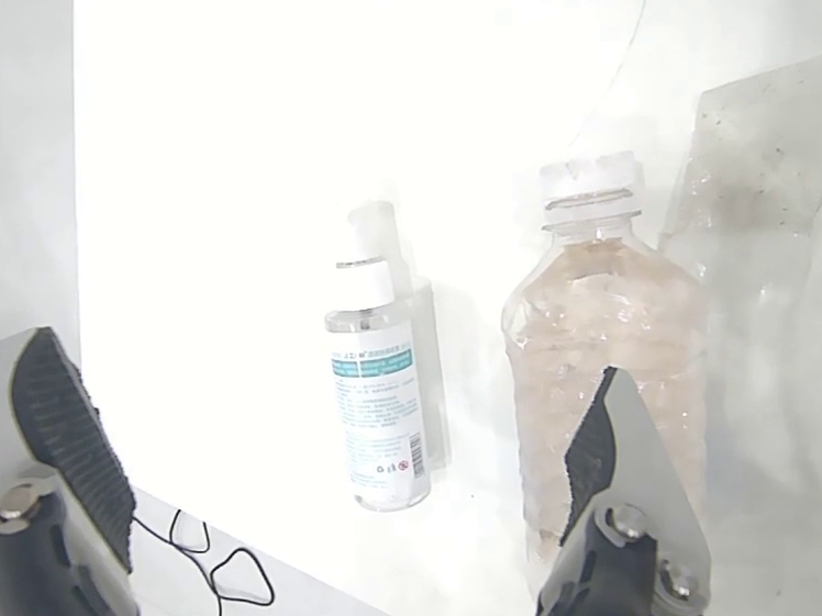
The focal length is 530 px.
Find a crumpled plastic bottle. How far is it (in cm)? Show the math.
Location: (607, 310)
Opposite edges: (510, 365), (703, 342)
Span in pixels = sqrt((703 - 510)^2 + (365 - 342)^2) = 194 px
Actual span: about 6.4 cm
Depth = focal length * actual span / span in pixels = 530 * 6.4 / 194 = 17.5 cm
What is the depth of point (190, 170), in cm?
28.0
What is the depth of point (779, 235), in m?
0.18
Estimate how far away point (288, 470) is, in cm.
31.0
